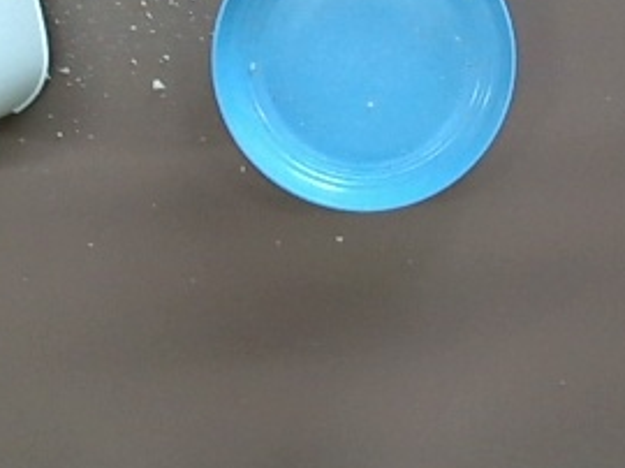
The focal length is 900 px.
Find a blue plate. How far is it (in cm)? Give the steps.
Location: (366, 56)
Edges: (211, 60), (517, 60)
Size in pixels = 517 - 211 = 306 px
Physical size: about 19.8 cm
Depth = focal length * physical size / size in pixels = 900 * 19.8 / 306 = 58.2 cm
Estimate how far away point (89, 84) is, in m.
0.601
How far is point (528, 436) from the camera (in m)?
0.690
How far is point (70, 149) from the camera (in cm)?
61.2
